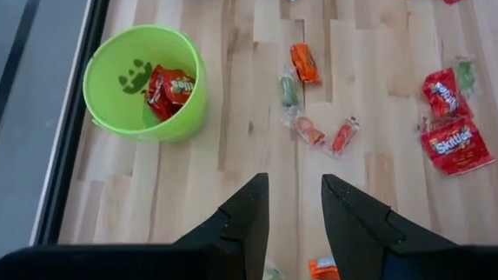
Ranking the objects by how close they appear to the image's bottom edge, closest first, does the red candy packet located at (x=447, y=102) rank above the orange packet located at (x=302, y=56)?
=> yes
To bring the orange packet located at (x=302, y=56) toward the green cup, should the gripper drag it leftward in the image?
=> yes
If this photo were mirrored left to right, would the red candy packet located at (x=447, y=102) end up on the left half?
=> yes
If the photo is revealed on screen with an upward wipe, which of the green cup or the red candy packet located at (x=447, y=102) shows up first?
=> the red candy packet
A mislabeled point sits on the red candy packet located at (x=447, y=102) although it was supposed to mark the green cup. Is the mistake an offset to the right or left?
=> right
